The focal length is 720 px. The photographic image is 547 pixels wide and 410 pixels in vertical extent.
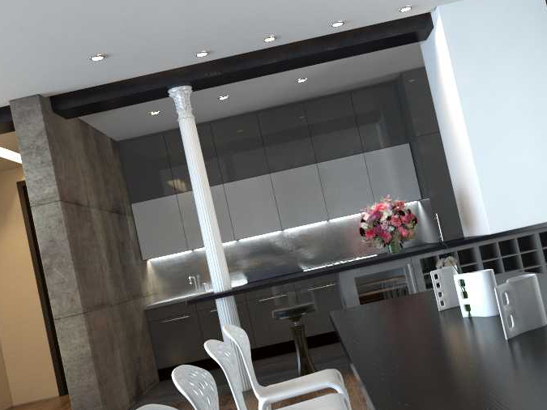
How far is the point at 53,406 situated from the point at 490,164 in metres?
5.66

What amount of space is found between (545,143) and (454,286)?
3440mm

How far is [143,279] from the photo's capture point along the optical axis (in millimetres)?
8833

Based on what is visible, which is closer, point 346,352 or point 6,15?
point 346,352

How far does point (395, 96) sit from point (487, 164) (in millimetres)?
2960

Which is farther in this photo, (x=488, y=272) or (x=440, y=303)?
(x=440, y=303)

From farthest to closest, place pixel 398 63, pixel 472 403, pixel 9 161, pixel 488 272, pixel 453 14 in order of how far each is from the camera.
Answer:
pixel 9 161 → pixel 398 63 → pixel 453 14 → pixel 488 272 → pixel 472 403

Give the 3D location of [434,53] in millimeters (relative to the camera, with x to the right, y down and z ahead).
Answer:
(1523, -1433, 6799)

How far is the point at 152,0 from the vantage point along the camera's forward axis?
488cm

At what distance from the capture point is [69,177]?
6.76 metres

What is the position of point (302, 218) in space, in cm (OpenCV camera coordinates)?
(36, 17, 894)

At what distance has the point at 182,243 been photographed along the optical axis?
8.99 metres

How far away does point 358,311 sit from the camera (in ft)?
13.4

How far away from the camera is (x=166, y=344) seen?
849 centimetres

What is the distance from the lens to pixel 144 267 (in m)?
9.06

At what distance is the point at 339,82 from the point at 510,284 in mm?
6452

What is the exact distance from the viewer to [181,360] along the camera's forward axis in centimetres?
847

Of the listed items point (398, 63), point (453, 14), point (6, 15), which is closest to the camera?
point (6, 15)

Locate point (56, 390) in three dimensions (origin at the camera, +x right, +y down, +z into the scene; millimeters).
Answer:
(-2770, 2373, 9159)

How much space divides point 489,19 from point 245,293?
4.11 metres

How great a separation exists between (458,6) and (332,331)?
3980mm

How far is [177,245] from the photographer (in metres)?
8.98
